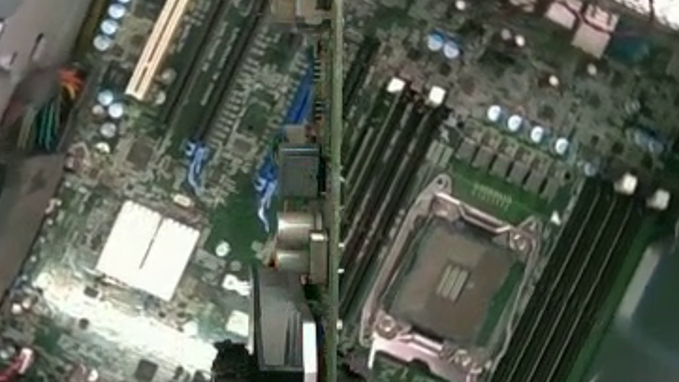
Q1. Would a 3 cm slot accommodate the CPU socket widthwise?
A1. no

Q2. Depth of the CPU socket from the viewer? (Unit: centimeters)
A2. It's 40.2 cm away.

Q3. I'm wondering how far the CPU socket at (456, 271) is from the motherboard at (489, 98). (Unit: centimeters)
A3. Looks like 9.6 cm.

